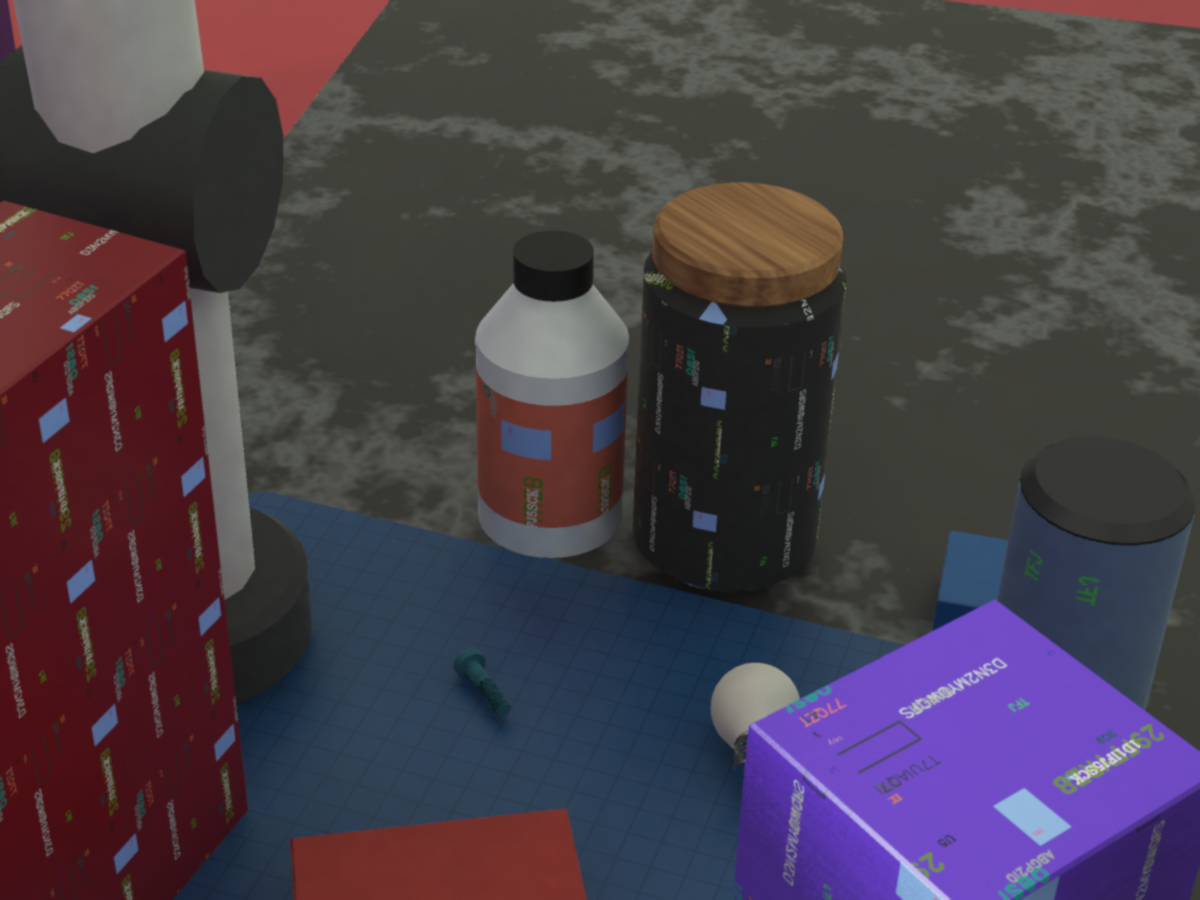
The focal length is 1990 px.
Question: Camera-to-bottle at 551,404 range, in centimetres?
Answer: About 74.0 centimeters

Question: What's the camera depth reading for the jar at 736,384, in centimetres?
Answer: About 70.5 centimeters

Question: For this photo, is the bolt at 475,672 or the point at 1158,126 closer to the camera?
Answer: The bolt at 475,672

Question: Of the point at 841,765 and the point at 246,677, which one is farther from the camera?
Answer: The point at 246,677

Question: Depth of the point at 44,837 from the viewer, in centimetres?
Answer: About 55.5 centimeters

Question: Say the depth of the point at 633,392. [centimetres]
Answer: About 87.9 centimeters

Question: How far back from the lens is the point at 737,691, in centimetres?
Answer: About 68.1 centimeters

